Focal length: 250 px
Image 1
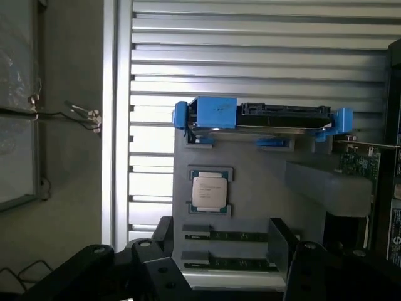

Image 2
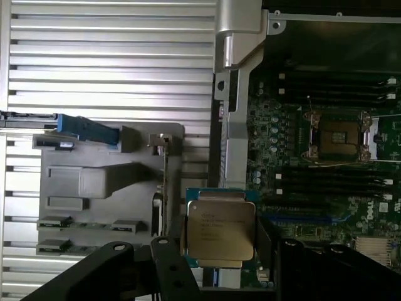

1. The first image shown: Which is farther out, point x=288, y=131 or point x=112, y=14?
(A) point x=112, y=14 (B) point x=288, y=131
(A) point x=112, y=14
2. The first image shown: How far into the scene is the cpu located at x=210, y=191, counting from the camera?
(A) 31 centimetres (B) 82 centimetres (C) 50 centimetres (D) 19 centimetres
(A) 31 centimetres
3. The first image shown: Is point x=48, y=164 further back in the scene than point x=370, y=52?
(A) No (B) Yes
(B) Yes
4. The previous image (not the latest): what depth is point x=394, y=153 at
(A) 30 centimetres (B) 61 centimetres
(A) 30 centimetres
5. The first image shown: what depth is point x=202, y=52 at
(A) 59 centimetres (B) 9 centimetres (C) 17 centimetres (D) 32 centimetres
(D) 32 centimetres
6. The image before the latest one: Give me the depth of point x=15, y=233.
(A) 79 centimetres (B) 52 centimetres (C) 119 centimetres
(C) 119 centimetres
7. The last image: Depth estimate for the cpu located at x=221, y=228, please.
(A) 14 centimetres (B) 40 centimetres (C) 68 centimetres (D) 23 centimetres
(A) 14 centimetres
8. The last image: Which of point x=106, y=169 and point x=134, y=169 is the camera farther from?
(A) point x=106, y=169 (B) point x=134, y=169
(B) point x=134, y=169
